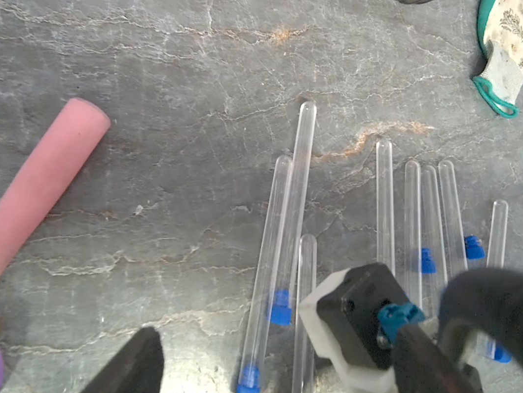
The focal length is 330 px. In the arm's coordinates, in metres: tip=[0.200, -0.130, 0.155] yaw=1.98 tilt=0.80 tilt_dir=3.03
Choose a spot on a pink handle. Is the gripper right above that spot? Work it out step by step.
Pink handle: at (24, 205)
Where the gripper would land: (175, 282)
Gap right in the image ≈ -0.083 m
Gap up in the image ≈ 0.043 m
Image right, in the arm's axes = (cos(yaw), sin(yaw)) = (cos(1.98), sin(1.98)) = (-0.398, 0.917)
Image up, in the arm's axes = (-sin(yaw), cos(yaw)) = (-0.917, -0.398)
Move = gap right * image right + gap up * image up = -0.083 * (-0.398, 0.917) + 0.043 * (-0.917, -0.398) = (-0.006, -0.093) m
Target = tip + move = (0.200, -0.130) + (-0.006, -0.093) = (0.194, -0.223) m
Length of the move = sqrt((-0.006)^2 + (-0.093)^2) = 0.093 m
Lined up (within 0.02 m)? 0.093 >= 0.02, so no
